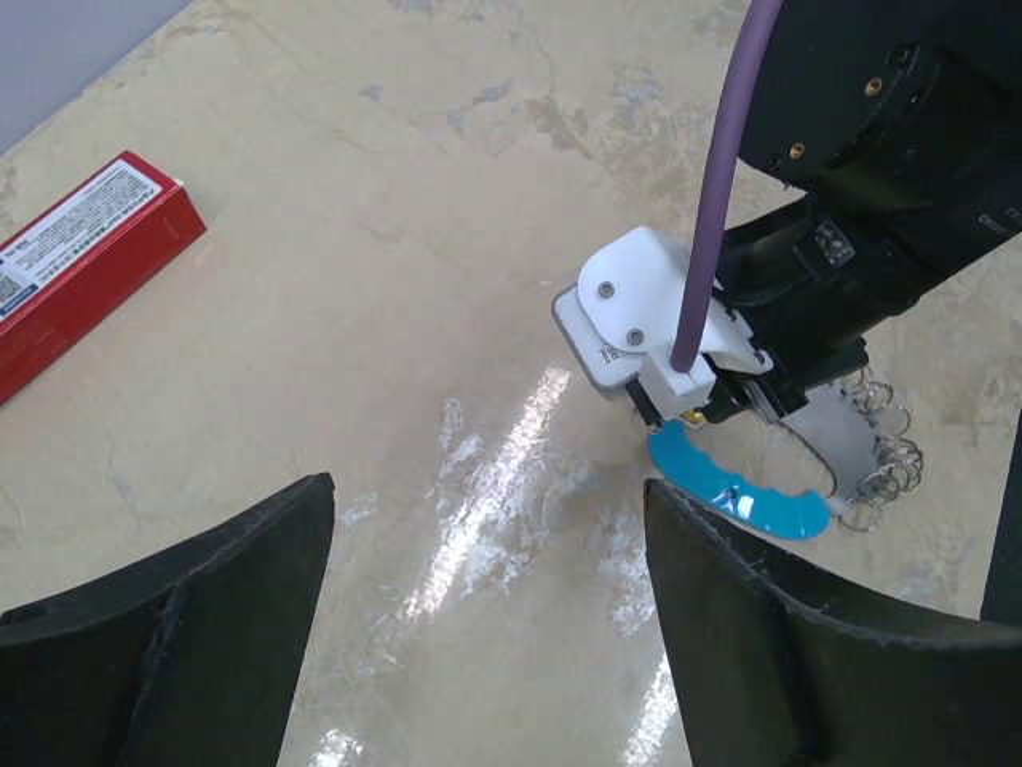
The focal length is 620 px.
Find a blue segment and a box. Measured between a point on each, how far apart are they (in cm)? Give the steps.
Blue segment: pixel (800, 518), depth: about 37.0 cm
Box: pixel (93, 248), depth: about 36.1 cm
Gap in the image plane: about 44.8 cm
Depth gap = 37.0 - 36.1 = 0.9 cm
Distance = sqrt(gap in the image plane^2 + depth gap^2) = sqrt(44.8^2 + 0.9^2) = 44.8 cm
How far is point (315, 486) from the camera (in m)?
0.135
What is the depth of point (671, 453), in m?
0.380
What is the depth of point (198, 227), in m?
0.412
